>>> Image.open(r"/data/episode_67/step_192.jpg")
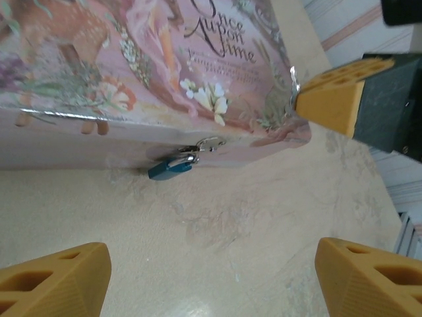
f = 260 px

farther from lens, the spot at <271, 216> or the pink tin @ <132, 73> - The spot at <271, 216>.
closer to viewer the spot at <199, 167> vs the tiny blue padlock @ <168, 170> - The tiny blue padlock @ <168, 170>.
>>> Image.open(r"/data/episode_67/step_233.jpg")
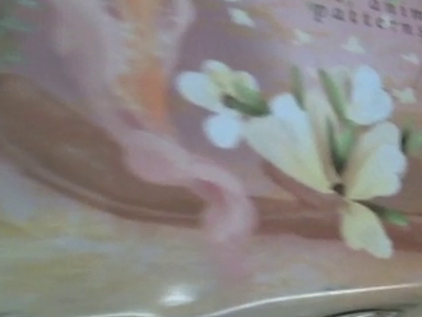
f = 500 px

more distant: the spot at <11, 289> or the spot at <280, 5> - The spot at <280, 5>.
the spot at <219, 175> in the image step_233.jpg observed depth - 0.064 m.
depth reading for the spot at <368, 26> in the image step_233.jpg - 0.086 m.
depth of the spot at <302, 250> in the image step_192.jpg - 0.316 m.
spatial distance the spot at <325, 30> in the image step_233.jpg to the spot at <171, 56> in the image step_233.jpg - 0.028 m.
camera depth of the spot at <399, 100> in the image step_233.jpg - 0.081 m.
